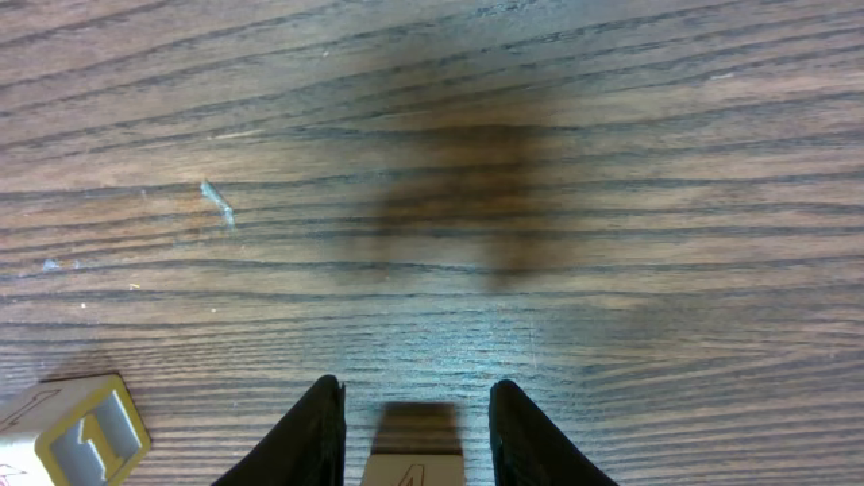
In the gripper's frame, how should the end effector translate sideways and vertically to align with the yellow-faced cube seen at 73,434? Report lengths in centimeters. 9.8 cm left and 2.7 cm down
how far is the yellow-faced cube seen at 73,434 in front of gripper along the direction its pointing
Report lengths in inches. 0.6 in
